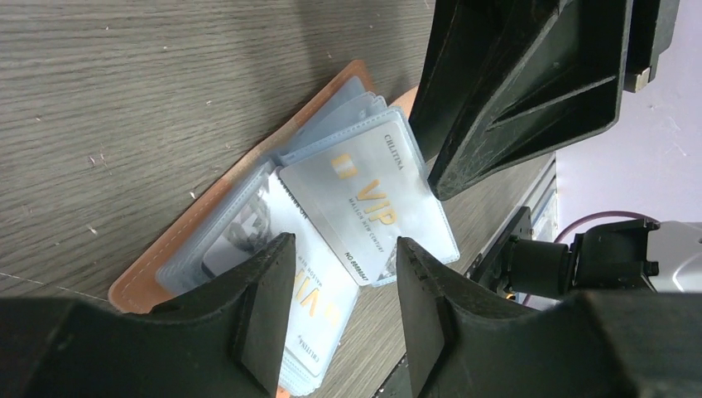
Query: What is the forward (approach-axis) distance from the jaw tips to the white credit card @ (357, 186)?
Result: 23 millimeters.
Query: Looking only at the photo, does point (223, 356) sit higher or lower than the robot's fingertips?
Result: Lower.
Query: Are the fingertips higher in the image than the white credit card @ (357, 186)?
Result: No.
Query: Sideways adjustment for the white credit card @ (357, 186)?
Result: Right by 5 millimeters.
